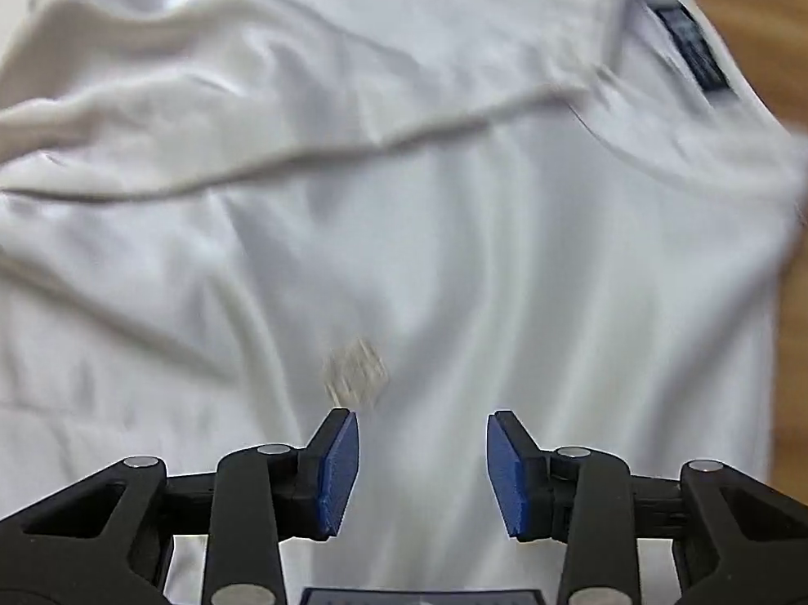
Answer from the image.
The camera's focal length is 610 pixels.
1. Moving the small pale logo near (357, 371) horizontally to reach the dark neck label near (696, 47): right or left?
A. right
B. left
A
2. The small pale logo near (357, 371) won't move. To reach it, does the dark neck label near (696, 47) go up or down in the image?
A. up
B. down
B
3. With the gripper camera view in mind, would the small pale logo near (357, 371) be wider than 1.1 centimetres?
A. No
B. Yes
B
